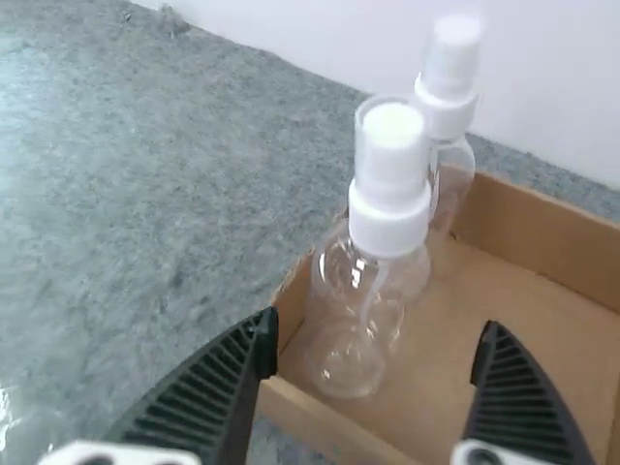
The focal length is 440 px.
> If I'm looking through this camera, how far away is point (x=317, y=99) in millimetres?
362 millimeters
> Work out how far point (x=605, y=148) is from the camera's viewpoint. I need it in millimetres.
304 millimeters
> Could you check which is nearer to the camera, point (x=255, y=294) or point (x=194, y=108)?
Point (x=255, y=294)
> Give me the depth of point (x=154, y=105). I need it in millimetres.
342 millimeters
> Estimate how far from the lens point (x=592, y=95) is. I need it in millimetres.
286 millimeters
